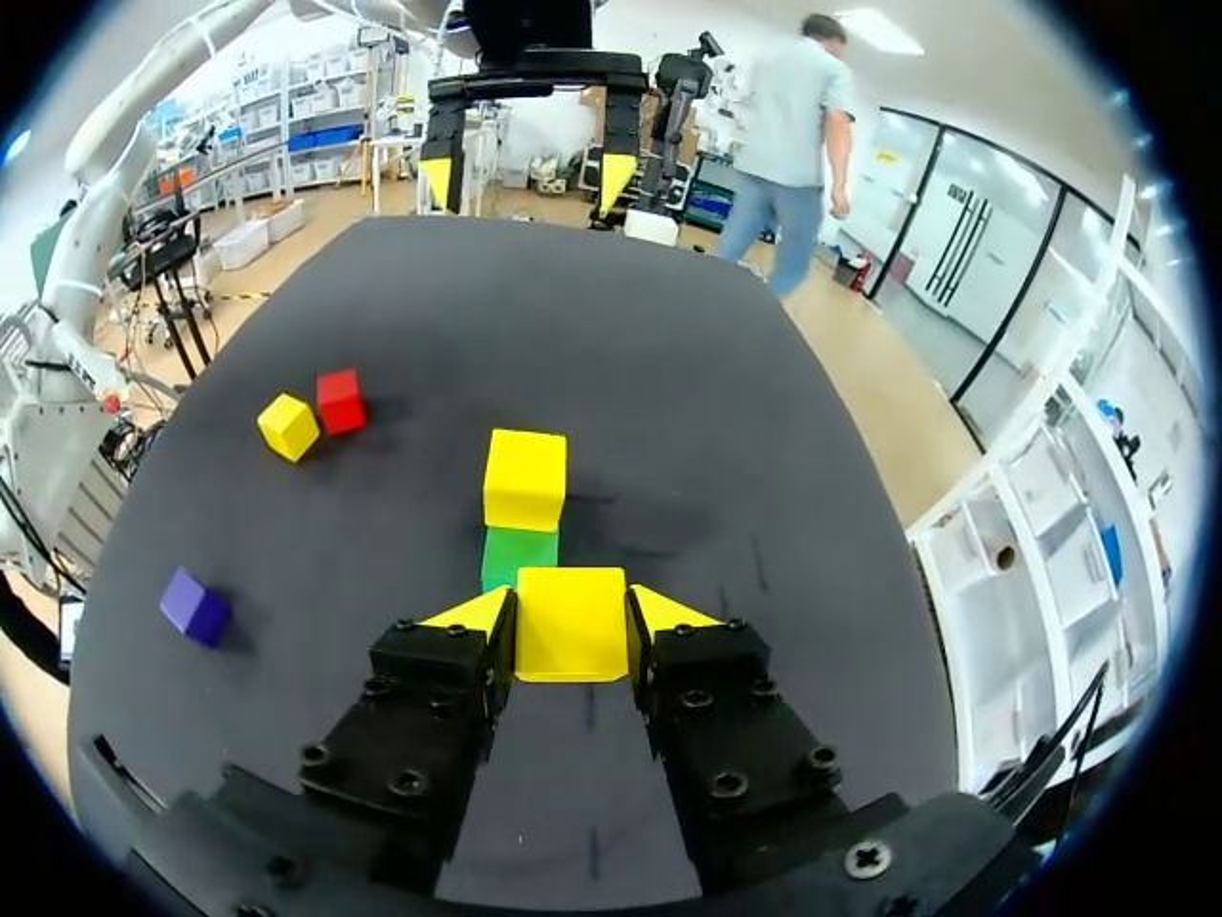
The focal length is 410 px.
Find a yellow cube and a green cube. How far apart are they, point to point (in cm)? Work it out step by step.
Yellow cube: at (527, 463), depth ~ 15.4 cm
Green cube: at (510, 549), depth ~ 15.9 cm
Difference in the image plane ~ 3.6 cm
Depth difference = 15.9 - 15.4 = 0.5 cm
Distance = sqrt(difference in the image plane**2 + depth difference**2) = sqrt(3.6**2 + 0.5**2) = 3.6 cm
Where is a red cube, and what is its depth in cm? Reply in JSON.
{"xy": [340, 405], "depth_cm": 23.7}
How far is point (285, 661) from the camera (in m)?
0.146
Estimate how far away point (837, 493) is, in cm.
29.8
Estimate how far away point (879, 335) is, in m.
2.667
